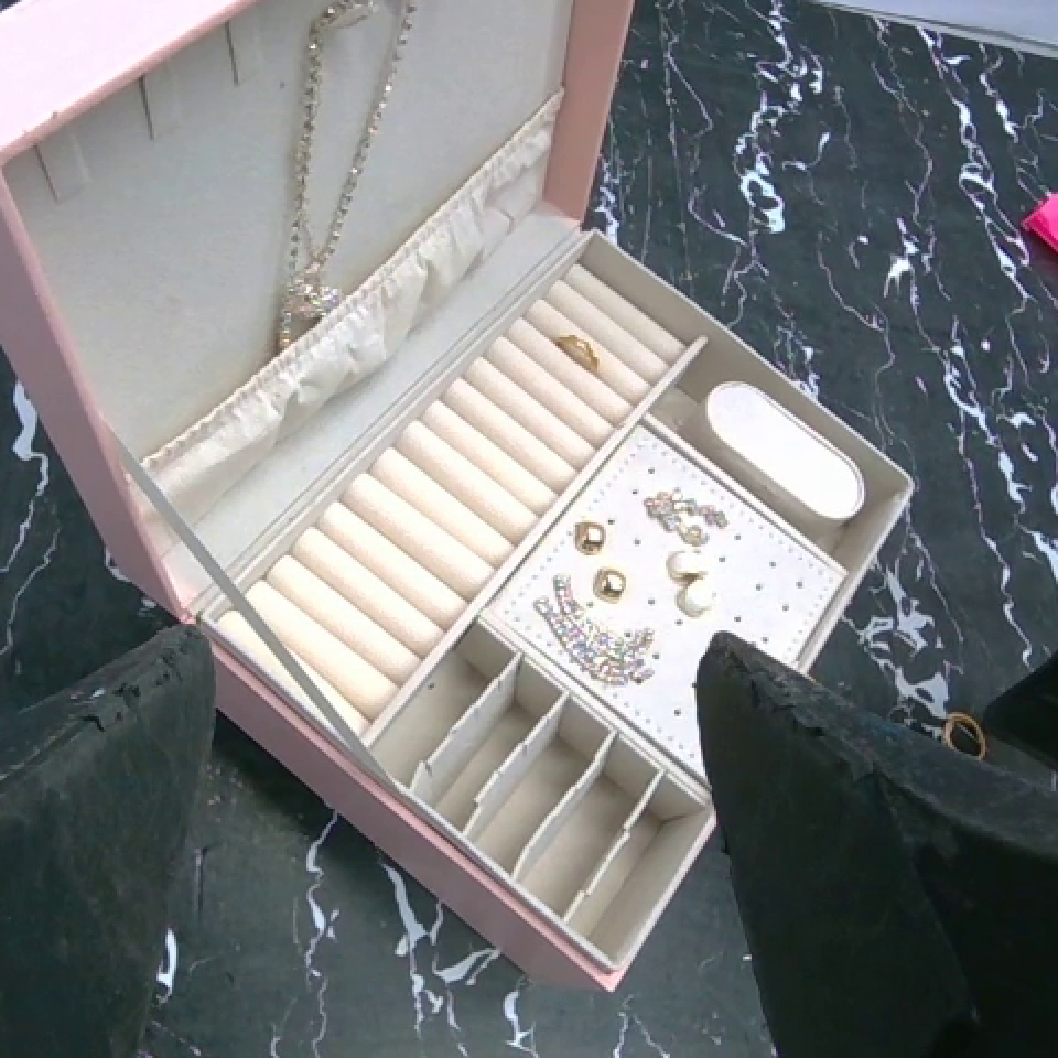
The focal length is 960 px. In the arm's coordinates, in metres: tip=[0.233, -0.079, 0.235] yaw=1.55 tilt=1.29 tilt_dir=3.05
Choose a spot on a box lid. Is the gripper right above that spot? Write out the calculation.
Box lid: pixel (78, 230)
Going straight down, the gripper lands at: (317, 820)
Gap right in the image ≈ -0.073 m
Gap up in the image ≈ 0.091 m
Image right, in the arm's axes = (cos(yaw), sin(yaw)) = (cos(1.55), sin(1.55)) = (0.021, 1.000)
Image up, in the arm's axes = (-sin(yaw), cos(yaw)) = (-1.000, 0.021)
Move = gap right · image right + gap up · image up = -0.073 · (0.021, 1.000) + 0.091 · (-1.000, 0.021) = (-0.093, -0.071) m
Goal = tip + move = (0.233, -0.079) + (-0.093, -0.071) = (0.140, -0.150) m
Distance to move = √((-0.093)² + (-0.071)²) = 0.117 m
Lined up (within 0.02 m)? 0.117 ≥ 0.02, so no
